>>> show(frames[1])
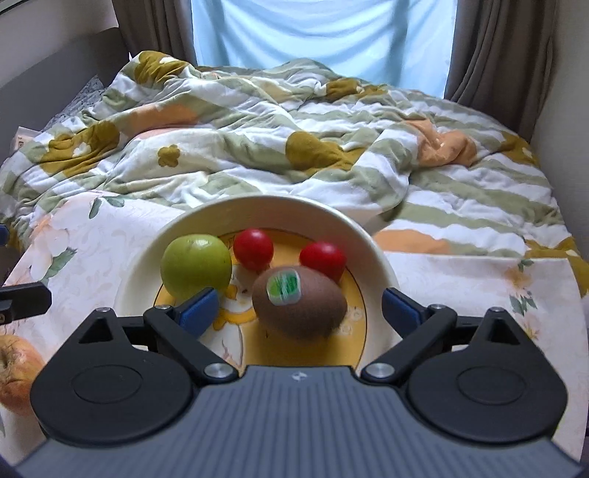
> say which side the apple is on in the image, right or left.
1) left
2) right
1)
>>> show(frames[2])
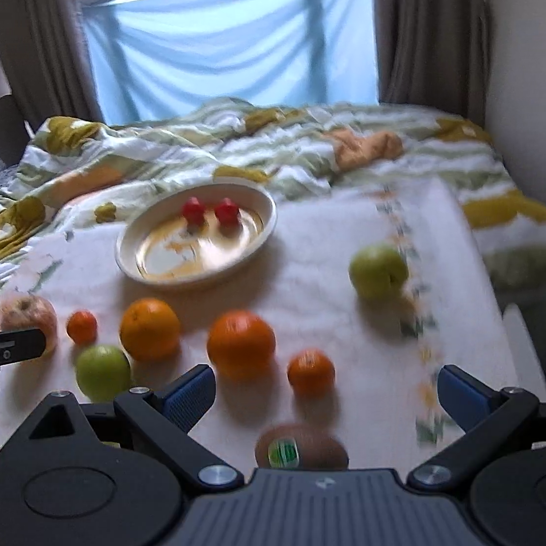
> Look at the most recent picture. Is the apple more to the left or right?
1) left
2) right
2)
